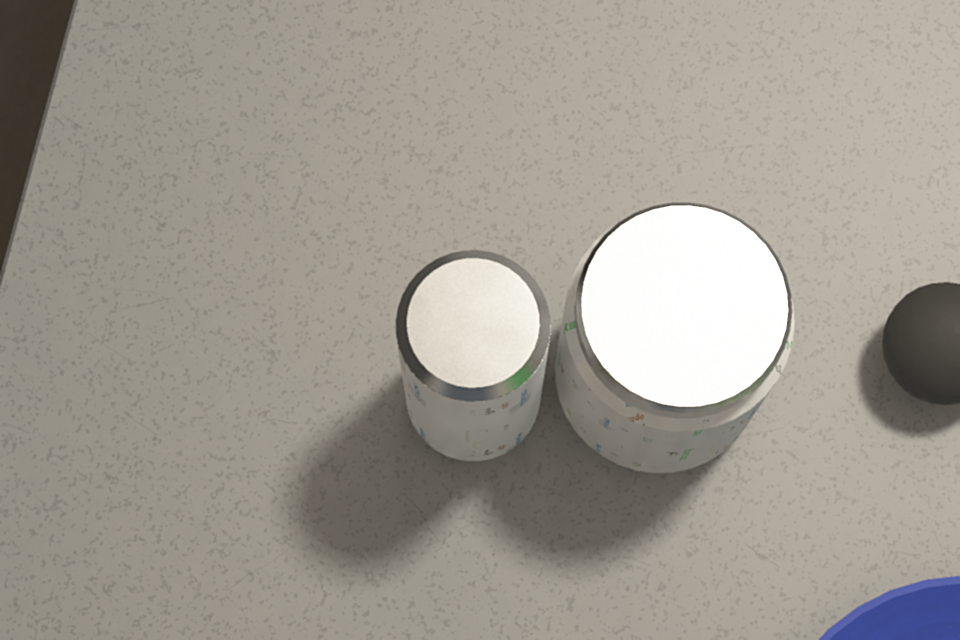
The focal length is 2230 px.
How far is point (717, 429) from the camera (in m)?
0.795
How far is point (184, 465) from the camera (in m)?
0.882
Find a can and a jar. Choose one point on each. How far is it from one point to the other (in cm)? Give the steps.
Can: pixel (473, 353), depth ≈ 75.6 cm
Jar: pixel (672, 336), depth ≈ 77.2 cm
Offset in the image plane ≈ 6.9 cm
Depth offset = 77.2 - 75.6 = 1.6 cm
Straight-line distance = sqrt(offset in the image plane^2 + depth offset^2) = sqrt(6.9^2 + 1.6^2) = 7.1 cm
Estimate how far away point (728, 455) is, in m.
0.884
